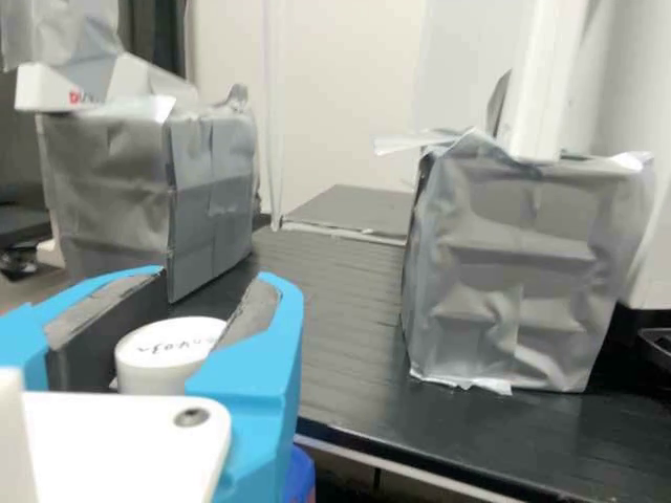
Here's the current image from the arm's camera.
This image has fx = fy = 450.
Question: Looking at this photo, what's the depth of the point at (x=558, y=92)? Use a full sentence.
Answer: The point at (x=558, y=92) is at a depth of 0.19 m.

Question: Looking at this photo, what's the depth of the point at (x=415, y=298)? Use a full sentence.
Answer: The point at (x=415, y=298) is at a depth of 0.23 m.

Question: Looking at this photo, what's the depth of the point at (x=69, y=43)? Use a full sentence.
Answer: The point at (x=69, y=43) is at a depth of 0.26 m.

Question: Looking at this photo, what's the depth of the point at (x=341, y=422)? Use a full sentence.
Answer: The point at (x=341, y=422) is at a depth of 0.20 m.

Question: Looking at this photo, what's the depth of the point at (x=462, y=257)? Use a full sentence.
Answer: The point at (x=462, y=257) is at a depth of 0.22 m.

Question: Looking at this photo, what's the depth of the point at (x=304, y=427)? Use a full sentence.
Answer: The point at (x=304, y=427) is at a depth of 0.20 m.

